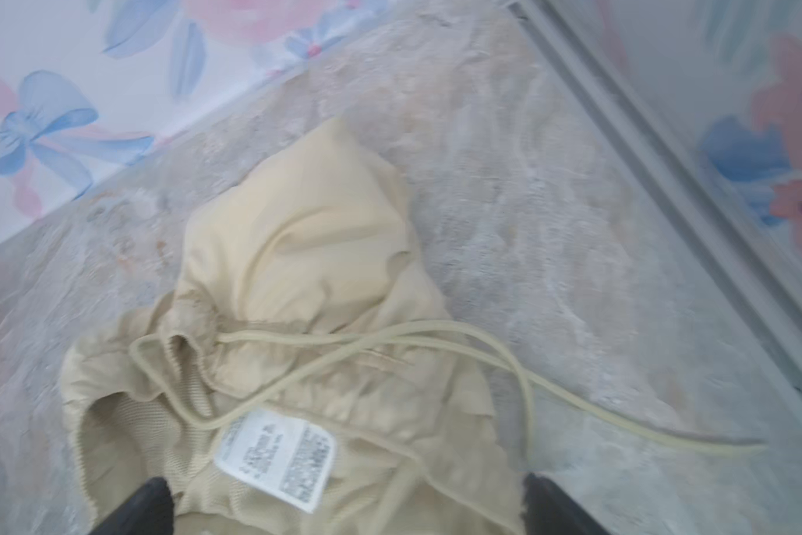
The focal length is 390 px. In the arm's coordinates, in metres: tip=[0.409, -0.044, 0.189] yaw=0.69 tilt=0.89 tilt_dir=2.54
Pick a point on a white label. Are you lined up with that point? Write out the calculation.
White label: at (275, 451)
Going straight down, the gripper lands at: (417, 468)
Error right in the picture ≈ -0.079 m
Error up in the picture ≈ 0.007 m
Picture right, in the arm's axes = (cos(yaw), sin(yaw)) = (cos(0.69), sin(0.69)) = (0.771, 0.637)
Picture up, in the arm's axes = (-sin(yaw), cos(yaw)) = (-0.637, 0.771)
Move = error right · picture right + error up · picture up = -0.079 · (0.771, 0.637) + 0.007 · (-0.637, 0.771) = (-0.065, -0.045) m
Goal = tip + move = (0.409, -0.044) + (-0.065, -0.045) = (0.344, -0.089) m
Length of the move = √((-0.065)² + (-0.045)²) = 0.079 m
Lined up (within 0.02 m)? 0.079 ≥ 0.02, so no
